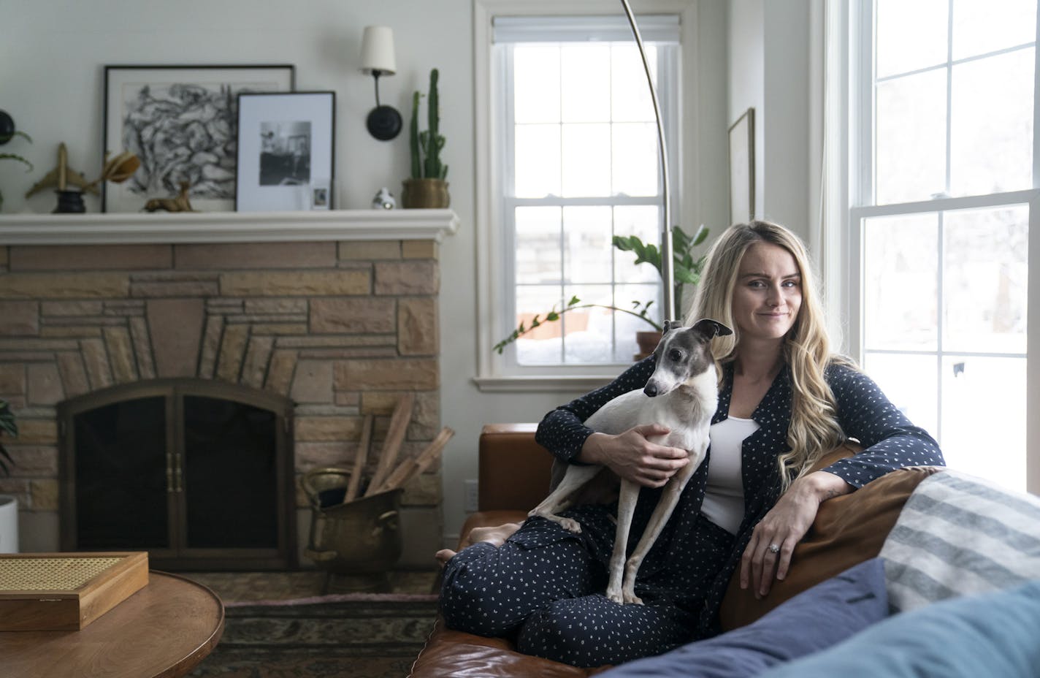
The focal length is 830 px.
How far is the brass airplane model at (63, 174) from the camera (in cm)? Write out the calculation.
Edges: (26, 192), (99, 192)
Real span ≈ 30.3 cm
Span in the image = 99 - 26 = 73 px
Distance from the camera = focal length · real span / span in the image = 830 · 30.3 / 73 = 344.5 cm
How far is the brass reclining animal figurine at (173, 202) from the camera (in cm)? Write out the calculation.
Edges: (143, 208), (190, 200)
Real span ≈ 18.9 cm
Span in the image = √((190 - 143)² + (208 - 200)²) = 48 px
Distance from the camera = focal length · real span / span in the image = 830 · 18.9 / 48 = 326.8 cm
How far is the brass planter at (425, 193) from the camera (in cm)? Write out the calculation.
Edges: (401, 194), (449, 194)
Real span ≈ 19.3 cm
Span in the image = 449 - 401 = 48 px
Distance from the camera = focal length · real span / span in the image = 830 · 19.3 / 48 = 333.7 cm
